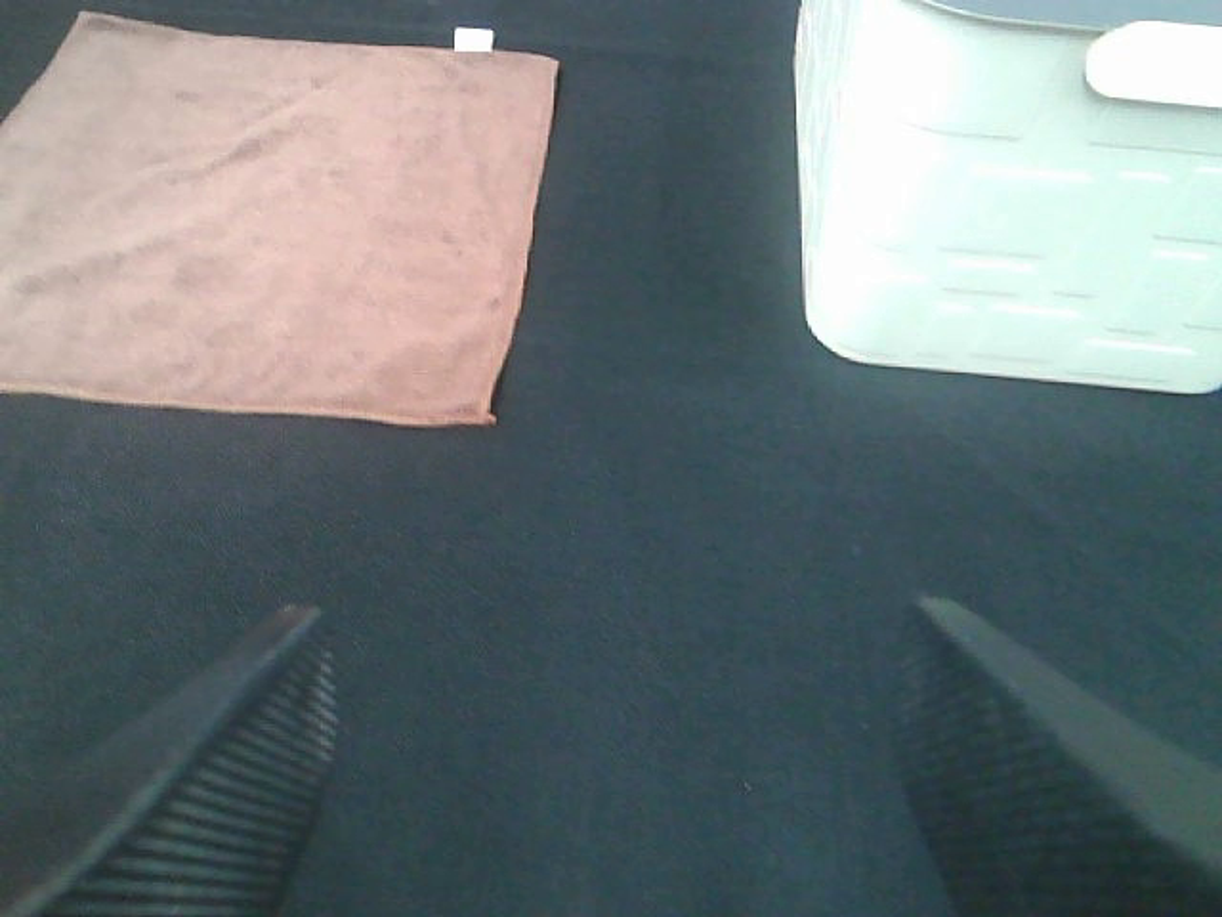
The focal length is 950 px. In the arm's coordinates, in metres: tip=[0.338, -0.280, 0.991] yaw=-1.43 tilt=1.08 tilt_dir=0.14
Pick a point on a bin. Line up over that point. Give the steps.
Bin: pixel (1012, 191)
Where the gripper would land: below the image
Offset right in the image ≈ 0.157 m
Offset up in the image ≈ 0.248 m
Image right, in the arm's axes = (cos(yaw), sin(yaw)) = (cos(-1.43), sin(-1.43)) = (0.140, -0.990)
Image up, in the arm's axes = (-sin(yaw), cos(yaw)) = (0.990, 0.140)
Move = offset right · image right + offset up · image up = 0.157 · (0.140, -0.990) + 0.248 · (0.990, 0.140) = (0.268, -0.121) m
New position = tip + move = (0.338, -0.280) + (0.268, -0.121) = (0.606, -0.401) m
Distance to move = √(0.268² + (-0.121)²) = 0.294 m
Lined up before moving (within 0.02 m)? 0.294 ≥ 0.02, so no
